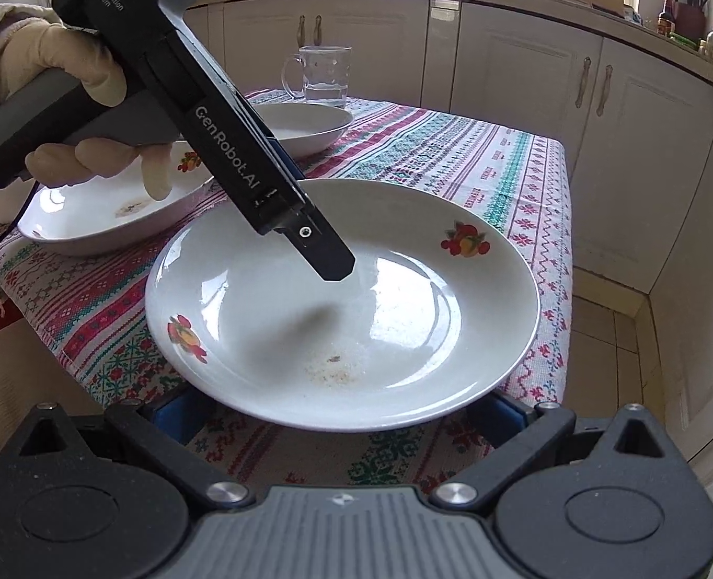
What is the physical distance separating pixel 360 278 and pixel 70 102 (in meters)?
0.17

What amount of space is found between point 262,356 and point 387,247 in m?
0.10

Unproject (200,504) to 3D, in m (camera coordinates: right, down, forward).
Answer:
(-0.026, 0.036, 0.054)

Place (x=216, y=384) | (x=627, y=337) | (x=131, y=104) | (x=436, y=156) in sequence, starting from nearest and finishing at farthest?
(x=216, y=384)
(x=131, y=104)
(x=436, y=156)
(x=627, y=337)

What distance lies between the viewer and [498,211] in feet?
0.95

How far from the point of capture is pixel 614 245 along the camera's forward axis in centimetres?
95.3

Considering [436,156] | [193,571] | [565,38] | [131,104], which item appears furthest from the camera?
[565,38]

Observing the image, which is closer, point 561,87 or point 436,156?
point 436,156

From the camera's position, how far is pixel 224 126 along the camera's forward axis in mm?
118

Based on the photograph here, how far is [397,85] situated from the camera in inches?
39.65

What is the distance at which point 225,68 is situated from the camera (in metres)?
1.20

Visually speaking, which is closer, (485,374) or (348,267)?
(485,374)

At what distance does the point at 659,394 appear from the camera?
69.9 centimetres

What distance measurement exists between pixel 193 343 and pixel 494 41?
1.03 meters

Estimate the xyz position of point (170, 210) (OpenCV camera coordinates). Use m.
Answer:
(-0.116, -0.050, 0.221)

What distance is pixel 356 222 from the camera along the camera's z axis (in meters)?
0.23

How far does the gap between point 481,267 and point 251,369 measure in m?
0.12

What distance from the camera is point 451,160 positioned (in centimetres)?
38.4

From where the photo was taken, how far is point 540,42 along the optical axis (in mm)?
755

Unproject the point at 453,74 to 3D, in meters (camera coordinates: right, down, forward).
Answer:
(0.267, -0.579, 0.914)

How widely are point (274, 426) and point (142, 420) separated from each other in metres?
0.07

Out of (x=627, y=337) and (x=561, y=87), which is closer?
(x=561, y=87)

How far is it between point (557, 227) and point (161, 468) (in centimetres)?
30.8
